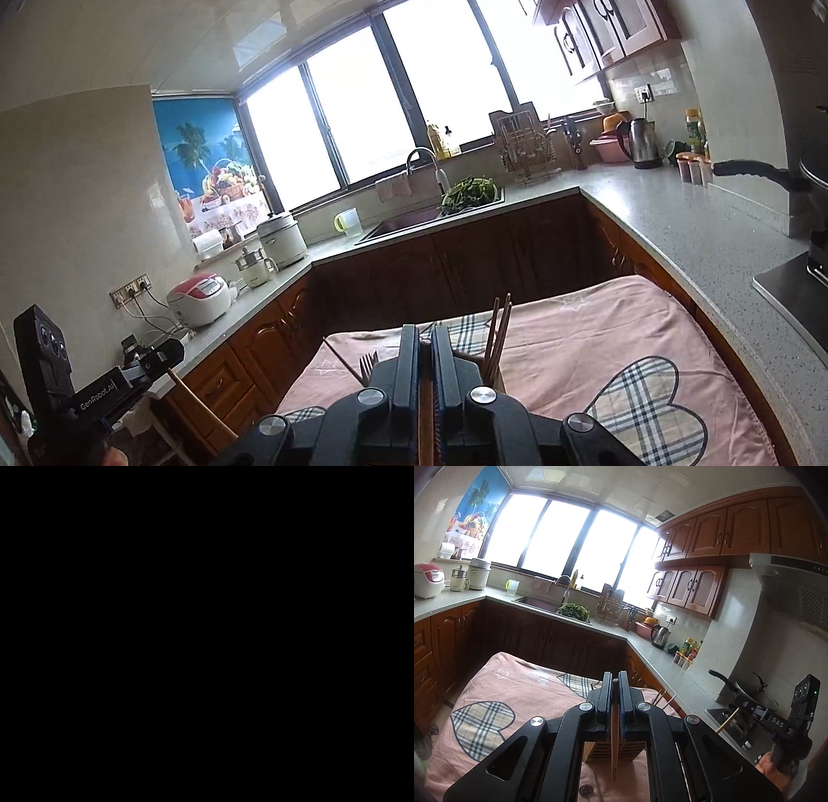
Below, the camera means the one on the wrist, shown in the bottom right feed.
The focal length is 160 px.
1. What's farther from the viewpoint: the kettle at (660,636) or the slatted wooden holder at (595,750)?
kettle
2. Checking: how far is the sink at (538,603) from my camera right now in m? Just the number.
1.55
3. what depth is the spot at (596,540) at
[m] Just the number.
1.84
